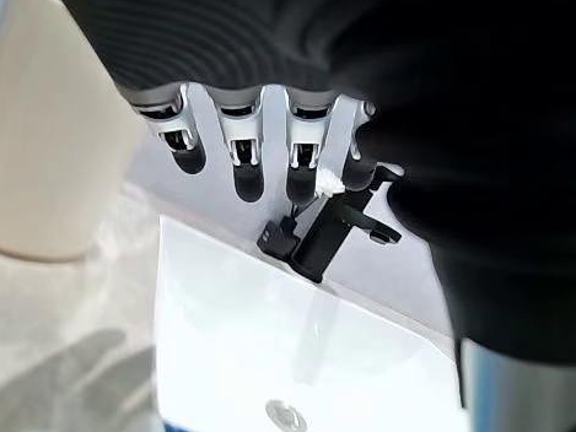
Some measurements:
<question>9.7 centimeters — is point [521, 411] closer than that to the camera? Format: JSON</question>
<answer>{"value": true}</answer>
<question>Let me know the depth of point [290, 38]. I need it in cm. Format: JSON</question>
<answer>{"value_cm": 6.7}</answer>
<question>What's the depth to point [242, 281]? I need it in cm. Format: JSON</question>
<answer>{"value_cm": 47.8}</answer>
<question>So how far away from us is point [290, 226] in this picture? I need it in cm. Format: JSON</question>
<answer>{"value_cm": 59.0}</answer>
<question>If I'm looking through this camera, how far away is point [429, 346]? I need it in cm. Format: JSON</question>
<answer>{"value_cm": 58.5}</answer>
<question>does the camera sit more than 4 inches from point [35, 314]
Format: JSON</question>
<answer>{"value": true}</answer>
